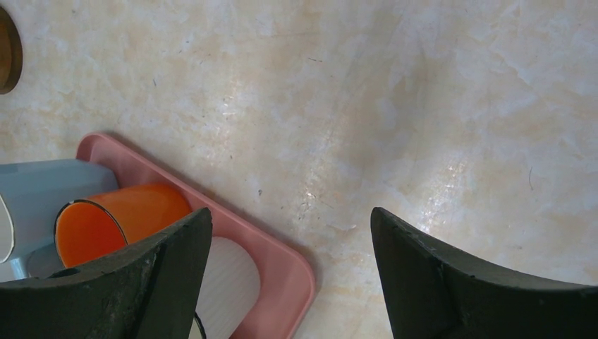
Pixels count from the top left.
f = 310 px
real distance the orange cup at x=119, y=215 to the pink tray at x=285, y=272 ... 15.3cm.
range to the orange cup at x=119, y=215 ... 24.4cm.
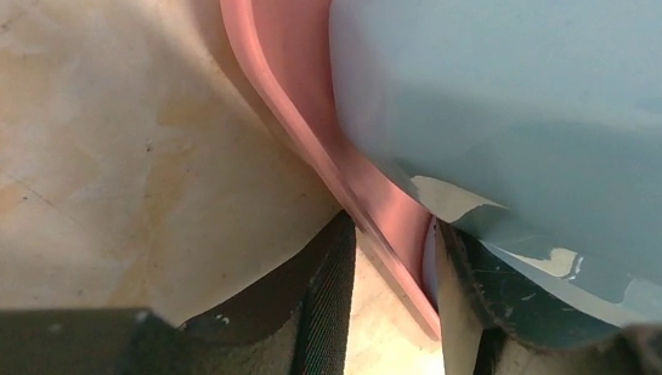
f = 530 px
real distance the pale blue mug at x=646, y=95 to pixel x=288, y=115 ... 7.2cm.
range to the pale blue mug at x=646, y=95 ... 7.6cm.
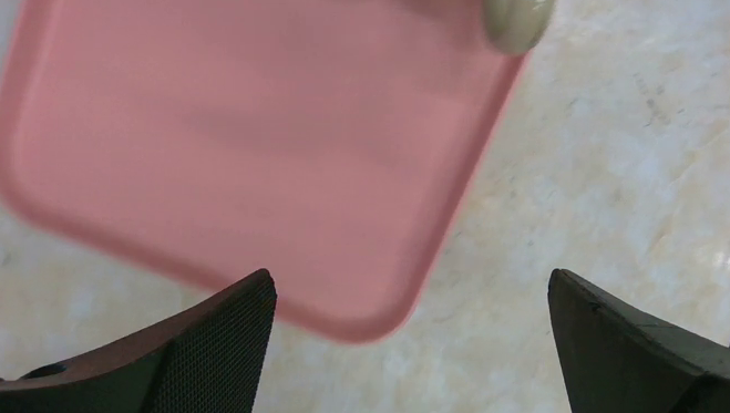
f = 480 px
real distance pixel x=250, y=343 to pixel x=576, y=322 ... 8.5cm.
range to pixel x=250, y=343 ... 12.7cm.
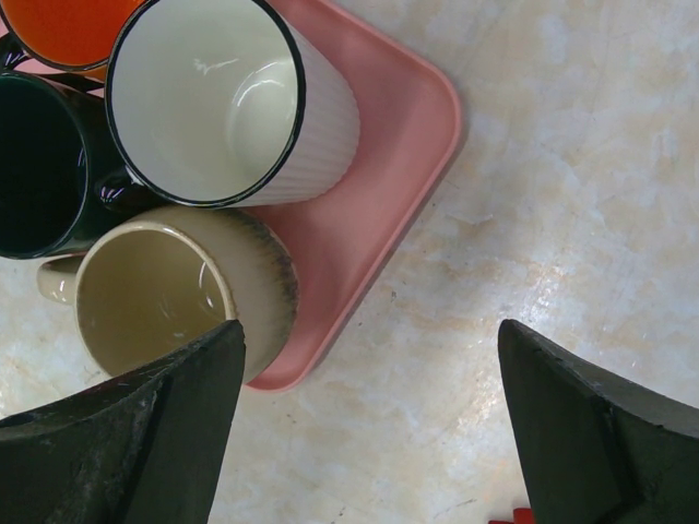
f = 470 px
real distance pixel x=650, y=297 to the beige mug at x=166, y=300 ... 26.3cm.
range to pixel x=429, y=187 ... 26.2cm.
